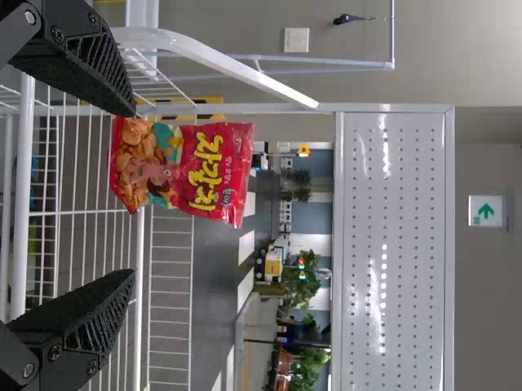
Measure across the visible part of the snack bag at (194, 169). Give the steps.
Real size ≈ 21.5 cm
Edge pixels: (110, 159), (248, 176)
Apparent size = √((248 − 110)² + (176 − 159)²) = 139 px
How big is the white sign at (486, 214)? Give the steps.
Real size ≈ 22.5 cm
Edge pixels: (486, 195), (486, 226)
Apparent size = 226 − 195 = 31 px
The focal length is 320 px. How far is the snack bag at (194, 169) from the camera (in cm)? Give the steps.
Depth = focal length × real size ÷ apparent size = 320 × 21.5 ÷ 139 = 49.5 cm
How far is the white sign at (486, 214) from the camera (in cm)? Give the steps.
Depth = focal length × real size ÷ apparent size = 320 × 22.5 ÷ 31 = 232.3 cm
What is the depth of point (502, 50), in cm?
144.6
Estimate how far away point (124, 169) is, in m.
0.48
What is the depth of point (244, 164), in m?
0.53
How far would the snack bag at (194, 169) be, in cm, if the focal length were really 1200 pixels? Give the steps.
Depth = focal length × real size ÷ apparent size = 1200 × 21.5 ÷ 139 = 185.6 cm
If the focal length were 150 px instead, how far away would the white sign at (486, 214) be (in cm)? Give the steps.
Depth = focal length × real size ÷ apparent size = 150 × 22.5 ÷ 31 = 108.9 cm
